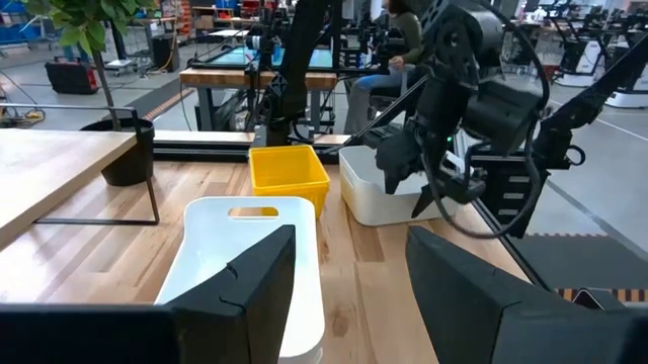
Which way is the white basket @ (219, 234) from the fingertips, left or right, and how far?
14.7 centimeters left
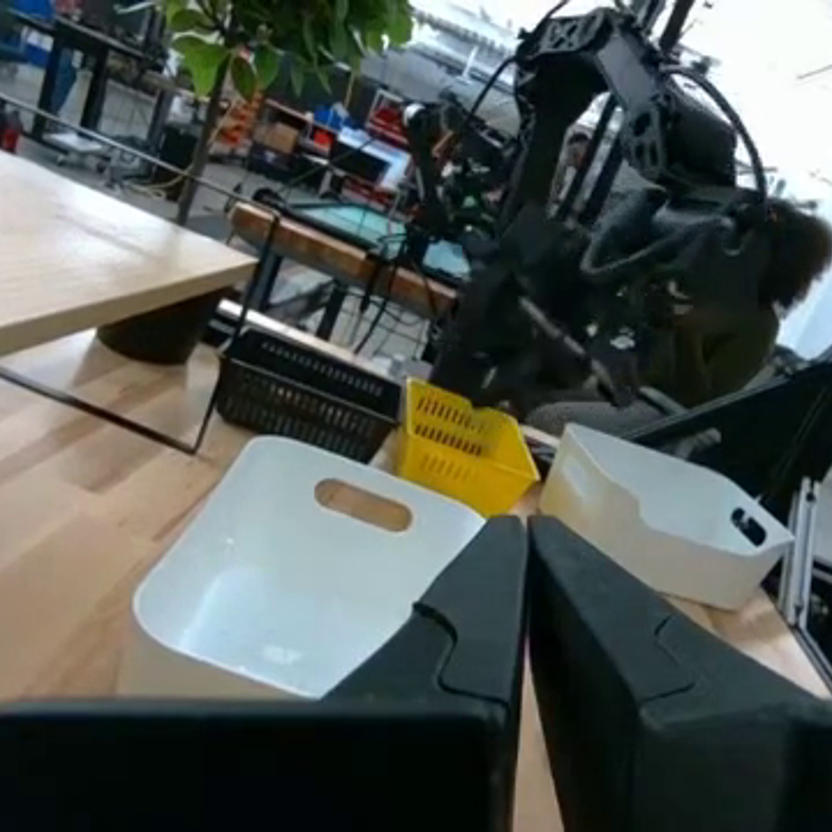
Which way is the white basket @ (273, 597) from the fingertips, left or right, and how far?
12.0 centimeters left
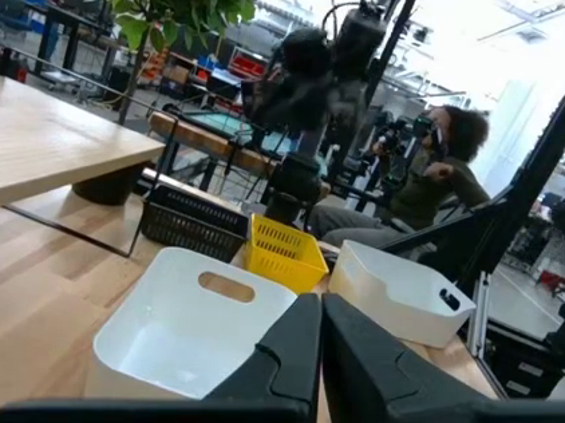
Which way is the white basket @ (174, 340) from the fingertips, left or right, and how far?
12.0 centimeters left
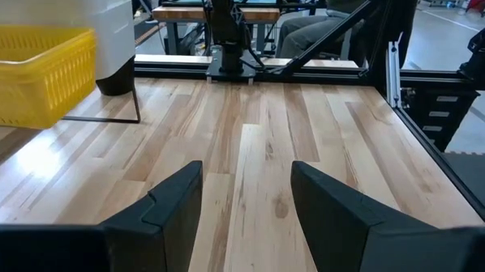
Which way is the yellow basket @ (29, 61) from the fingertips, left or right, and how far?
17.4 centimeters left
